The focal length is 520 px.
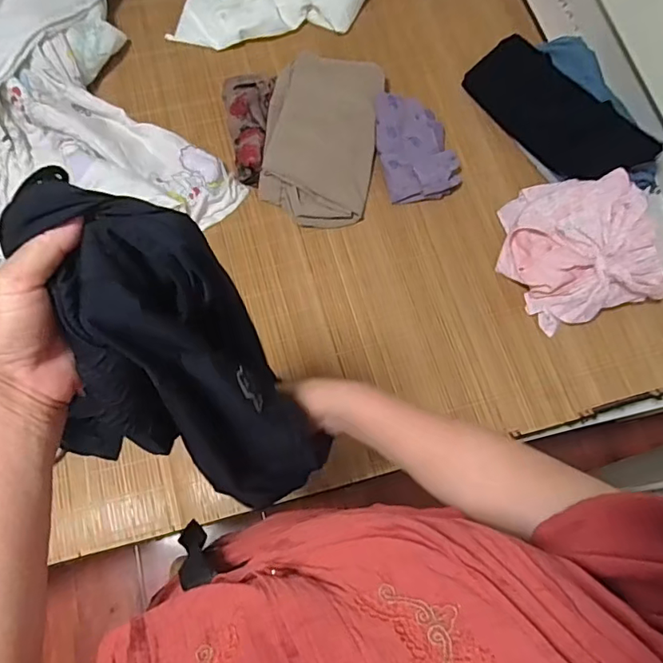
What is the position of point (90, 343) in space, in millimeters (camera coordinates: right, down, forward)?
(-140, 7, 294)

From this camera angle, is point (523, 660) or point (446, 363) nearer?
point (523, 660)

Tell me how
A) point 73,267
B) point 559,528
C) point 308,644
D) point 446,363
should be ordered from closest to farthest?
point 308,644 < point 73,267 < point 559,528 < point 446,363

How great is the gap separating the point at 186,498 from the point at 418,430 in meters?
0.53

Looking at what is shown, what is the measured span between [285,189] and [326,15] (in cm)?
42.8

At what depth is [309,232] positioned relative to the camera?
1.00 metres

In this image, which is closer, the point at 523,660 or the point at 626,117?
the point at 523,660

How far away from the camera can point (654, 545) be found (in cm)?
29.9

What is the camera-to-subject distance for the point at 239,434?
41.0 centimetres

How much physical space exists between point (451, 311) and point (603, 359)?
27.7cm

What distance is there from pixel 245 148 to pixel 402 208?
0.32 m

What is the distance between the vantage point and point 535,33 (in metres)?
1.17

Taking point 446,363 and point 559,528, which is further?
point 446,363

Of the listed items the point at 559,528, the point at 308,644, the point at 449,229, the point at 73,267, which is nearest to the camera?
the point at 308,644

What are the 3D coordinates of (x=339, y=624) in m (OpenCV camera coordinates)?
(0.004, 0.137, 0.241)

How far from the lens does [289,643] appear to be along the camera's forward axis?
0.24m

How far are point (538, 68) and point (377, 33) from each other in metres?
0.34

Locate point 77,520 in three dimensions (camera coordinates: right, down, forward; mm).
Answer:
(-404, 300, 798)

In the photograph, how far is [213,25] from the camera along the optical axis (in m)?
1.09

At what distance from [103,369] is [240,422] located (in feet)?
0.41

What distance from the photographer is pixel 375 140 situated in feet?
3.44

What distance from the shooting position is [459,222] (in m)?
1.05

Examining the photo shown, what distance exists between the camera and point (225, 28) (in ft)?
3.59
